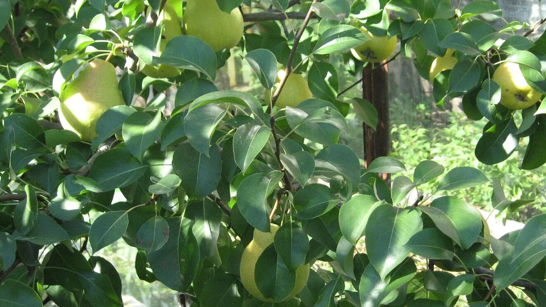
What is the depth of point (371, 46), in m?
1.106
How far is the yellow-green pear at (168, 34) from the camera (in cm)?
89.7
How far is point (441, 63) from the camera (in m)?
1.023
